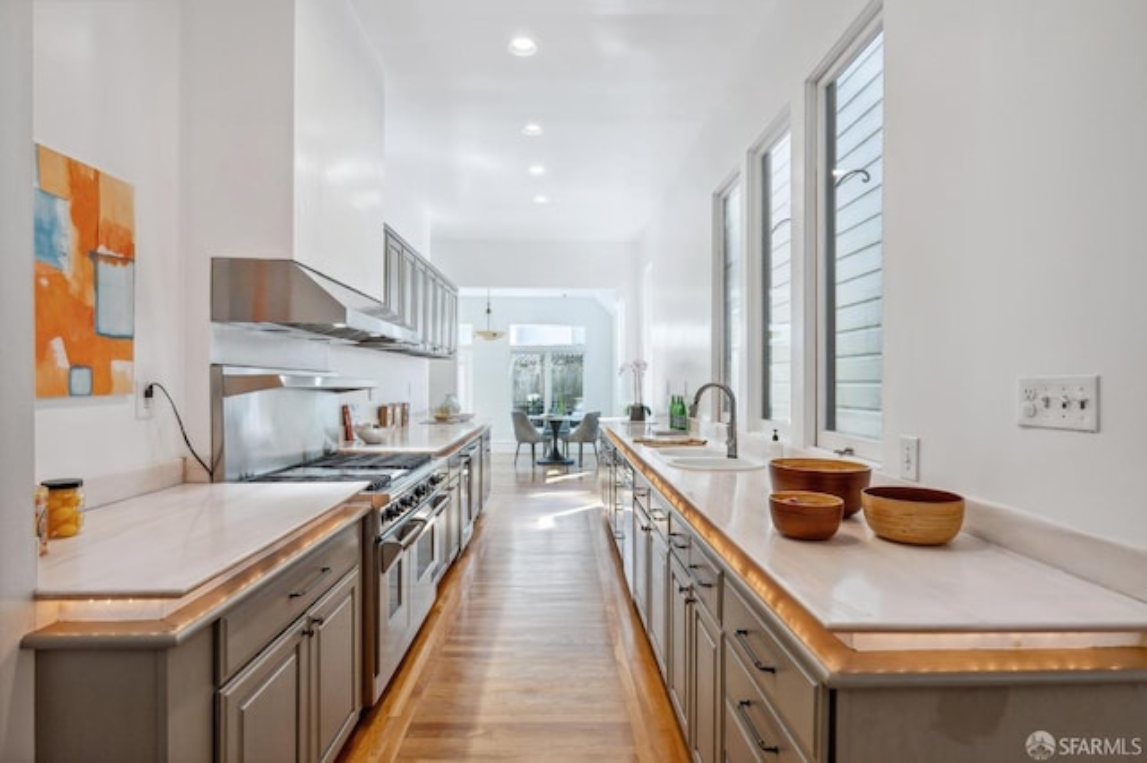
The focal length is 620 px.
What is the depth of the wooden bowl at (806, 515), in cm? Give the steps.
Endpoints: (770, 514), (843, 514)
True size ≈ 17.2 cm
Size in pixels = 843 − 770 = 73 px
Depth = focal length × true size / size in pixels = 620 × 17.2 / 73 = 146.1 cm
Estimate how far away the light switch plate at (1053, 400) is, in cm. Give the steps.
Endpoints: (1018, 403), (1099, 403)
True size ≈ 16.3 cm
Size in pixels = 1099 − 1018 = 81 px
Depth = focal length × true size / size in pixels = 620 × 16.3 / 81 = 124.8 cm
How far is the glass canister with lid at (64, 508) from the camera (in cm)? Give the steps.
Endpoints: (62, 478), (62, 538)
True size ≈ 15.2 cm
Size in pixels = 538 − 478 = 60 px
Depth = focal length × true size / size in pixels = 620 × 15.2 / 60 = 157.1 cm
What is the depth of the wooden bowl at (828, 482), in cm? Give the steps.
Endpoints: (768, 463), (862, 495)
True size ≈ 27.3 cm
Size in pixels = √((862 − 768)² + (495 − 463)²) = 99 px
Depth = focal length × true size / size in pixels = 620 × 27.3 / 99 = 171.0 cm
